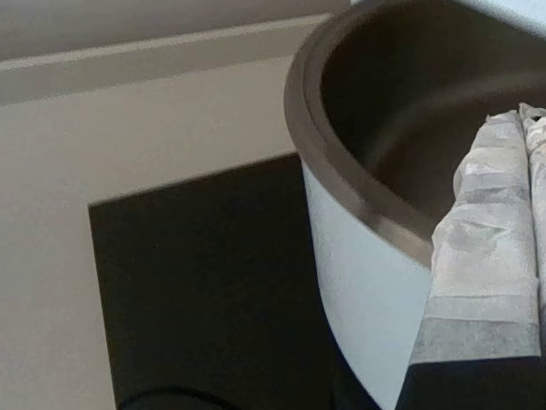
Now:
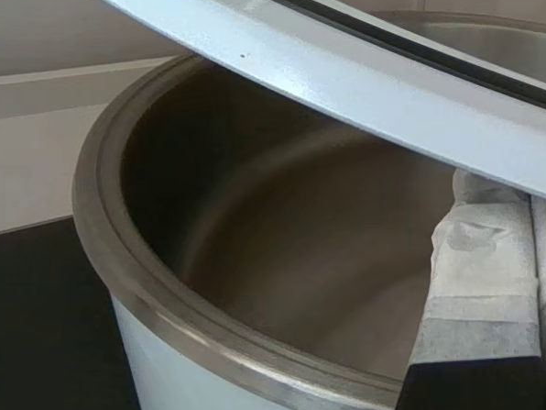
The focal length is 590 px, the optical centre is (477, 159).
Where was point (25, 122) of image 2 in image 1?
[173, 81]
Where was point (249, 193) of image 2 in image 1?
[400, 143]
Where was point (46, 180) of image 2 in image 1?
[204, 133]
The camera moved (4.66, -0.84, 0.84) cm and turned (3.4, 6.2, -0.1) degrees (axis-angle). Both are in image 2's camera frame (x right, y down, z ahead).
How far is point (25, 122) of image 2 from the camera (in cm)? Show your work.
Match in image 1: (173, 81)
Lens distortion: too large to triangulate
Estimated depth ≈ 44.8 cm
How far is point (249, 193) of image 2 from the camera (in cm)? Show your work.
Match in image 1: (400, 143)
Lens distortion: small
Corrected for the turn = (400, 143) rotated by (-3.4, -6.2, 0.1) degrees = (334, 178)
Disparity in x = 334 − 249 = 85 px
Pixels from centre = 334 − 477 = -143 px
Depth = (focal length × move right − pixels from centre × move ahead) ÷ disparity = (590 × 4.66 − (-143) × 0.84) ÷ 85 = (2749.4 − (-120.12)) ÷ 85 = 2869.52 ÷ 85 = 33.8 cm
